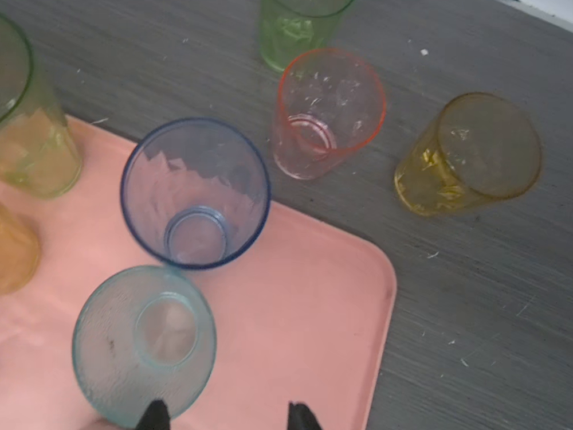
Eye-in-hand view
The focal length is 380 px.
How far does the pink tray at (302,300) lie from the point of view of this shot? Roughly is fine. Don't use digits.
Answer: three hundred thirty-nine millimetres
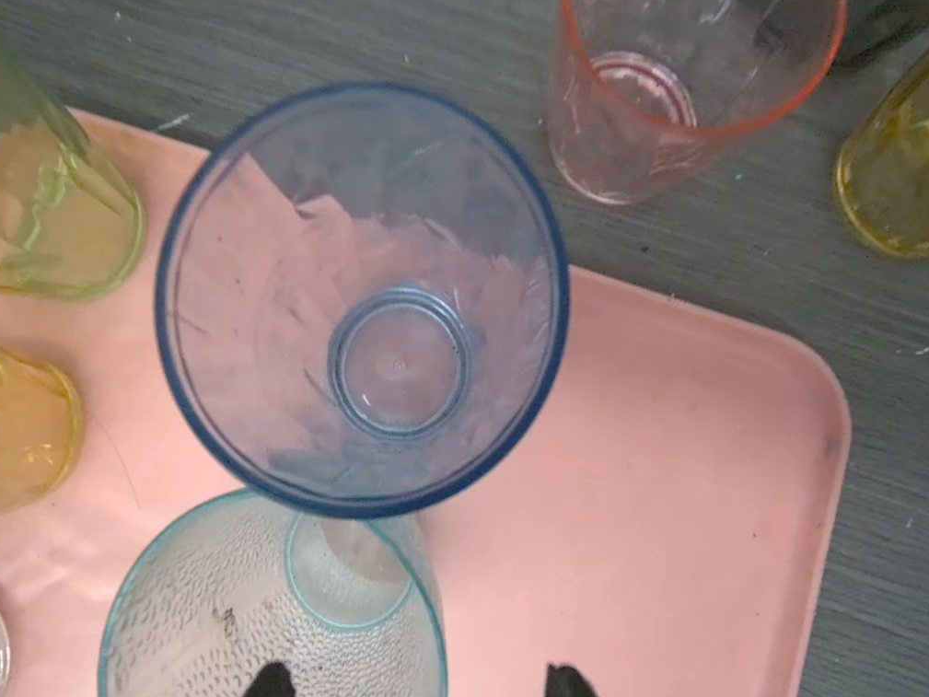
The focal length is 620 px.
How far does the pink tray at (628,557) lie from the point of view of this shot? Roughly is fine. Don't use digits.
Answer: two hundred forty-seven millimetres
